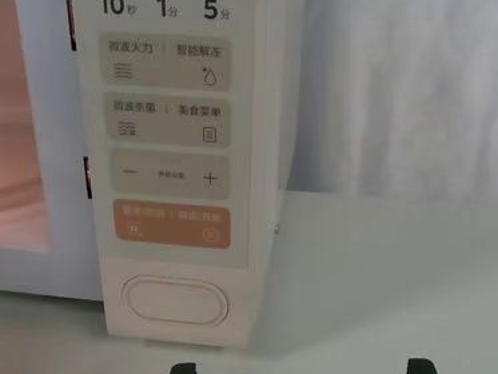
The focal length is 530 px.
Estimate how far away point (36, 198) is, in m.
0.369
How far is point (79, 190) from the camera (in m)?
0.258
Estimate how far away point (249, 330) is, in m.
0.286
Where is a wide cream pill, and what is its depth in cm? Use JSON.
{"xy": [175, 305], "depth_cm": 28.1}
